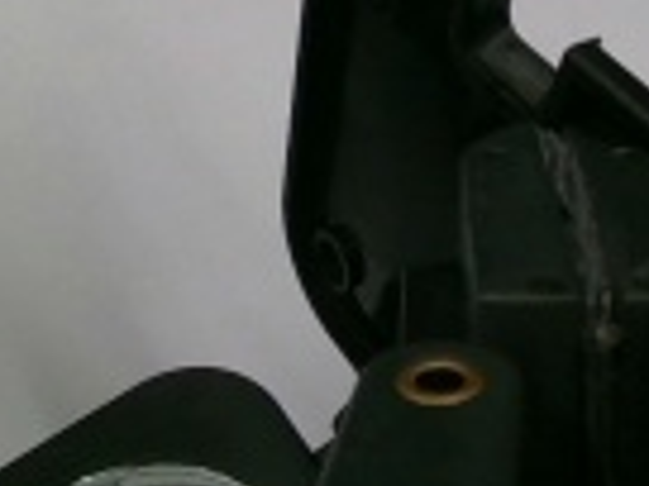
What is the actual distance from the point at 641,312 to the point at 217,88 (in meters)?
0.253

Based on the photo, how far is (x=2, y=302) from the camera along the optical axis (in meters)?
0.284

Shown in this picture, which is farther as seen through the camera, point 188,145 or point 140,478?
point 188,145

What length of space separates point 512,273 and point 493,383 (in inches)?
0.48

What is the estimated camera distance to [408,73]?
0.121m

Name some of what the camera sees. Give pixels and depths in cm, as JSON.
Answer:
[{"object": "lid", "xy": [393, 107], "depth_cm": 12.8}]

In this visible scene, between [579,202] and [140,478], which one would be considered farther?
[140,478]

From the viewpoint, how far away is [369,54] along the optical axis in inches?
4.96

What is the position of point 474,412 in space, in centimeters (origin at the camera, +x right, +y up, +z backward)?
(1.0, -1.1, -6.8)

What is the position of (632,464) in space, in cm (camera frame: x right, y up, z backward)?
(2.3, -1.7, -7.8)

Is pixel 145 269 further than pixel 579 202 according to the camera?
Yes

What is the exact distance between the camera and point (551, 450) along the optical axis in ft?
0.261

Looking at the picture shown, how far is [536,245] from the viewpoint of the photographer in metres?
0.084

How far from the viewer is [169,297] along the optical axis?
0.278m

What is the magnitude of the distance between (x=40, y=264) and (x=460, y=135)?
0.631ft

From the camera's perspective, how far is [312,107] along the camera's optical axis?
0.467ft

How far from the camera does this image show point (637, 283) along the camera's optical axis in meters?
0.076

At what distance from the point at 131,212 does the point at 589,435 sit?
229mm
